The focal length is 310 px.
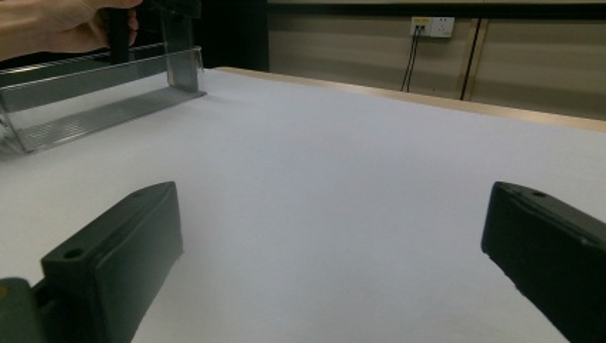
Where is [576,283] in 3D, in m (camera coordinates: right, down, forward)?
(0.057, 0.023, 0.064)

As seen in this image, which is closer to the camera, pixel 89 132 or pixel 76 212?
pixel 76 212

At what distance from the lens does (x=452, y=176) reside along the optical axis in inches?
10.91

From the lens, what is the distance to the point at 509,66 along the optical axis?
1264 millimetres

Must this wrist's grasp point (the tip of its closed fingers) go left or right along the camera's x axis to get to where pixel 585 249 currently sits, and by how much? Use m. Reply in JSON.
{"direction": "right", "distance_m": 0.048}

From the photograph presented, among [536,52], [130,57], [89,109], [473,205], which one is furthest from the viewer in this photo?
[536,52]

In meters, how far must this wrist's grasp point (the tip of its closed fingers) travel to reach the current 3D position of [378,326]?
0.093

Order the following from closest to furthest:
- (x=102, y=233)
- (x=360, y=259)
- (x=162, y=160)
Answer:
1. (x=102, y=233)
2. (x=360, y=259)
3. (x=162, y=160)

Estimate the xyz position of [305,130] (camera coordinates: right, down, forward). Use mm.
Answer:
(4, -50, 375)

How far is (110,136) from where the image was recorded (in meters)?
0.381

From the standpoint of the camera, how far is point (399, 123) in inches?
14.94

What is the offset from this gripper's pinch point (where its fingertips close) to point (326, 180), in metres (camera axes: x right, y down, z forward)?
(0.013, -0.001, 0.167)

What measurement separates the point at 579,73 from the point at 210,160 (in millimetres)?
1455

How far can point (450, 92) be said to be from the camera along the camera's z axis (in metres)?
1.412

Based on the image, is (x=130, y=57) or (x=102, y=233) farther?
(x=130, y=57)

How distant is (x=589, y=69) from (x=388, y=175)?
135.5 cm

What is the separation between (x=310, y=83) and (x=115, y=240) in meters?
0.567

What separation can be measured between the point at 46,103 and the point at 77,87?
36 millimetres

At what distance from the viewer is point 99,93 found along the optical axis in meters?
0.376

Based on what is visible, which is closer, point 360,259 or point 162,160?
point 360,259

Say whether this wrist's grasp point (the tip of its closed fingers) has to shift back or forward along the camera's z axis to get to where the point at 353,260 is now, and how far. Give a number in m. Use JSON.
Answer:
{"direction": "forward", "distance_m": 0.087}

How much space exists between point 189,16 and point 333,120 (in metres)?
0.255

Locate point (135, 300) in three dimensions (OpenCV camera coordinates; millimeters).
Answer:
(-35, 27, 65)

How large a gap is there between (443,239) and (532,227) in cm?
14.8

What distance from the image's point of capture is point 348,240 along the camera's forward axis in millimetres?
215

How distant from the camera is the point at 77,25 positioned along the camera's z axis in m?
0.388

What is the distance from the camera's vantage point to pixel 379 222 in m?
0.230
